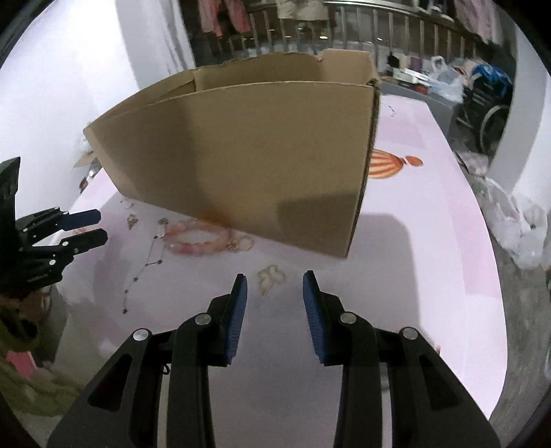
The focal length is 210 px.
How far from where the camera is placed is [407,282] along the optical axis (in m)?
0.128

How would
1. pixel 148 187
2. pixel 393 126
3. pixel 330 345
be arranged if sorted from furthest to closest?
pixel 393 126 → pixel 148 187 → pixel 330 345

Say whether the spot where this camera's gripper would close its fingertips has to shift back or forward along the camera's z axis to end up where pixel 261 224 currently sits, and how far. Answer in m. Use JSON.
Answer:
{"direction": "forward", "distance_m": 0.028}

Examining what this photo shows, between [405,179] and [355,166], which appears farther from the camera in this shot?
[405,179]

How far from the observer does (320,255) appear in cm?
15.4

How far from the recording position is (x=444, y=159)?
21.7 centimetres

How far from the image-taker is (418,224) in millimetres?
157

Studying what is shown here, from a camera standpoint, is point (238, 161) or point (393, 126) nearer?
point (238, 161)

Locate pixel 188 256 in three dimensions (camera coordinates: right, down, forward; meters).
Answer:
(-0.072, 0.025, 0.170)

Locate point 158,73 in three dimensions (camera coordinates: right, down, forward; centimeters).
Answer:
(-73.8, -98.9, 94.2)

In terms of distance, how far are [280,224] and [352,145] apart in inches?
3.14

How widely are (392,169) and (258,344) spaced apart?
22.1cm

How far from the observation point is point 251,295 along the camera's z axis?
0.142 metres

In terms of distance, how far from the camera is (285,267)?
15.3cm

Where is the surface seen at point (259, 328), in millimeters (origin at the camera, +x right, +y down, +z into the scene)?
(-9, 65, 126)

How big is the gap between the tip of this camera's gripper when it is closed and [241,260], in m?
0.043

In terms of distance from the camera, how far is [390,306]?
0.392 ft

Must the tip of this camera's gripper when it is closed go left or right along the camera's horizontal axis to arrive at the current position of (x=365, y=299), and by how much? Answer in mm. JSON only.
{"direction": "right", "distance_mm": 61}

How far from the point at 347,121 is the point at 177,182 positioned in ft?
0.463

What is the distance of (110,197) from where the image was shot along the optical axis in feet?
0.863

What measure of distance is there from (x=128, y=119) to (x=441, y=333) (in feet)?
0.910

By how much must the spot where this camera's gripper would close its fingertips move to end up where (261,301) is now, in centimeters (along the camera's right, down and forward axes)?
(-0.9, 1.4, 1.0)

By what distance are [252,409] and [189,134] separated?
17.1 centimetres

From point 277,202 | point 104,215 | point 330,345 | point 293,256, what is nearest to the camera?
point 330,345

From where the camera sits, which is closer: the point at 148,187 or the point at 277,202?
the point at 277,202

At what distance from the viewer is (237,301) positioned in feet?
0.309

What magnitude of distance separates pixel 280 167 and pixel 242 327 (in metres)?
0.102
